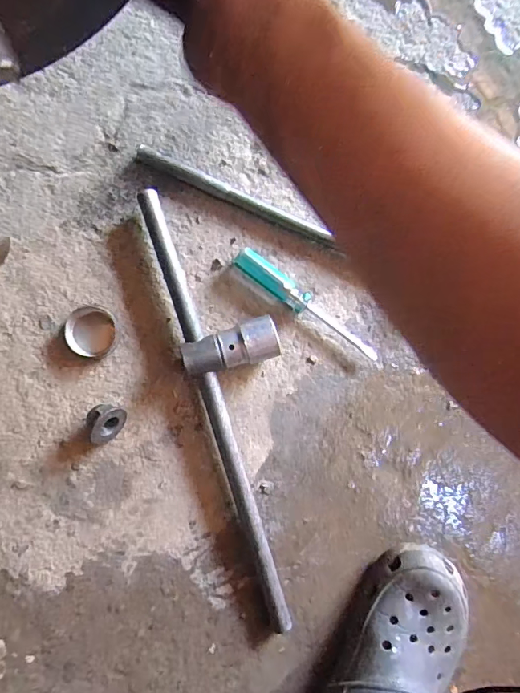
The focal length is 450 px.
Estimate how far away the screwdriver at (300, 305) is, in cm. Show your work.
Edge pixels: (237, 254), (376, 361)
True size across the line of sight ≈ 18.8 cm
Size in pixels = sqrt((376 - 237)^2 + (361 - 254)^2) = 175 px
Depth = focal length * true size / size in pixels = 450 * 18.8 / 175 = 48.3 cm
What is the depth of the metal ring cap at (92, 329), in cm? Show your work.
Edge pixels: (90, 305), (90, 359)
True size across the line of sight ≈ 5.5 cm
Size in pixels = 359 - 305 = 54 px
Depth = focal length * true size / size in pixels = 450 * 5.5 / 54 = 45.8 cm
